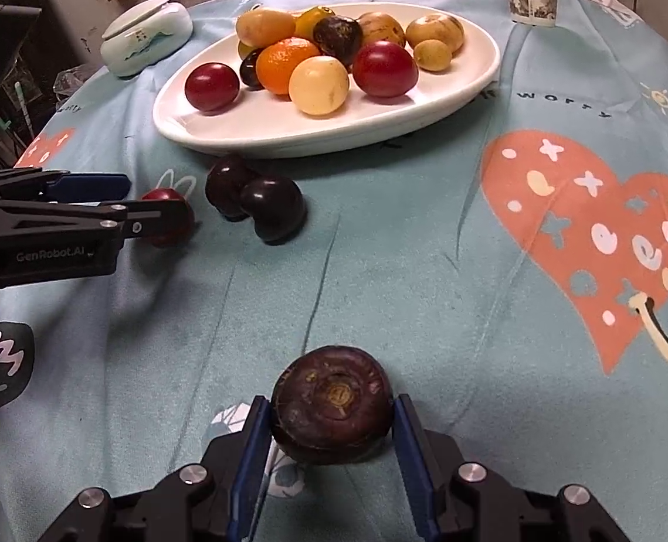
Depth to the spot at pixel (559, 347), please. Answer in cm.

12.2cm

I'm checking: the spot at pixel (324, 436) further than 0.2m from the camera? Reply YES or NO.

NO

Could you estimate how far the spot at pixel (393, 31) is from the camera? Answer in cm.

22.7cm

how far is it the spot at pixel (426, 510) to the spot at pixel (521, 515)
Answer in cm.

2.2cm

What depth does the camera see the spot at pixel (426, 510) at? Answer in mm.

63mm

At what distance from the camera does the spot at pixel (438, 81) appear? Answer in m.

0.220m

